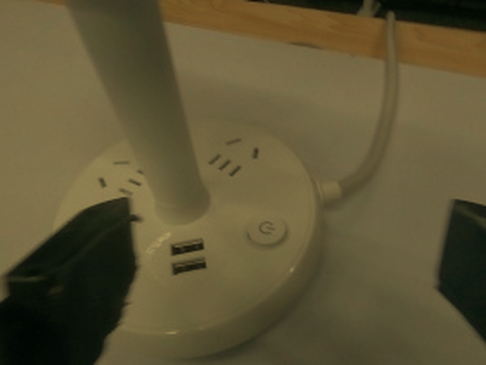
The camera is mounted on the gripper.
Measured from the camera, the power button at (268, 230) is 153 mm away.
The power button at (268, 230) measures 15 mm across.
